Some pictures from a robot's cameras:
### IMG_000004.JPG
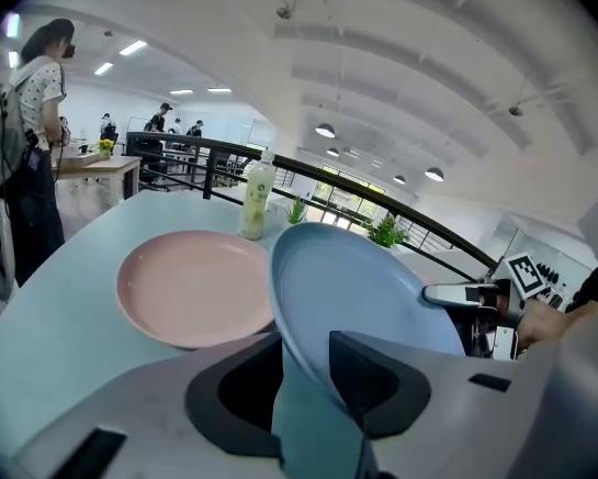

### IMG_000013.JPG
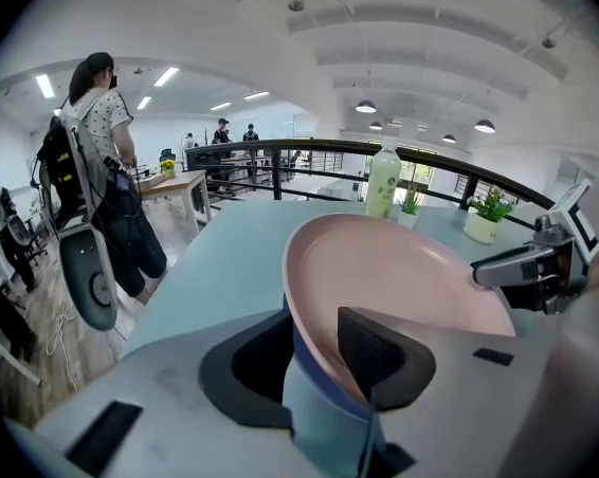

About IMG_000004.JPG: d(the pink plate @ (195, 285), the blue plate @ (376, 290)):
25 centimeters.
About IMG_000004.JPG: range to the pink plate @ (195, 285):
23 centimeters.
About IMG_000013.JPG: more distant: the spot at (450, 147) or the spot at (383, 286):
The spot at (450, 147).
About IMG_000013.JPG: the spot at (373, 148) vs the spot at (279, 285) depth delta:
58 centimeters.
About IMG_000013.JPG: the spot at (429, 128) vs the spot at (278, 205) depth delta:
358 centimeters.
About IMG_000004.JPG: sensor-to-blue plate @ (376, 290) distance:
17 centimeters.
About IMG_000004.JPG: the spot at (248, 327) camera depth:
19 centimeters.
